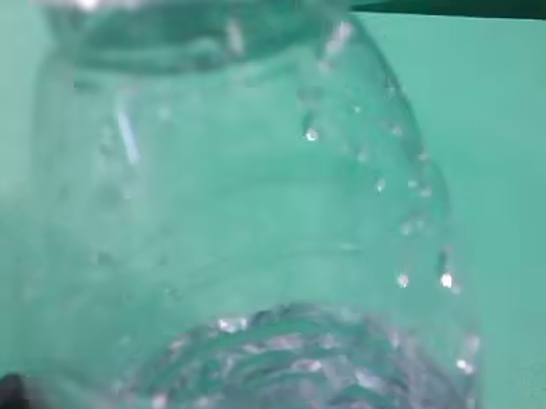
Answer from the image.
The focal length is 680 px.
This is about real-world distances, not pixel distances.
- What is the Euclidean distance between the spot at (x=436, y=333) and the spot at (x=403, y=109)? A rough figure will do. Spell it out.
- six inches
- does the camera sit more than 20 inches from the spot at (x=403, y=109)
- no
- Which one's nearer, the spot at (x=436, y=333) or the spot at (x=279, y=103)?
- the spot at (x=436, y=333)
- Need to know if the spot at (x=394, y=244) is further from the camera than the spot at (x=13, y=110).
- no
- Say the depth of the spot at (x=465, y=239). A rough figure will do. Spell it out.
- ten inches
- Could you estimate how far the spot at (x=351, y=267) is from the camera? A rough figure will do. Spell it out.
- ten inches
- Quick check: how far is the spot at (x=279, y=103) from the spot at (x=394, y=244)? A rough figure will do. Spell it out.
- five inches
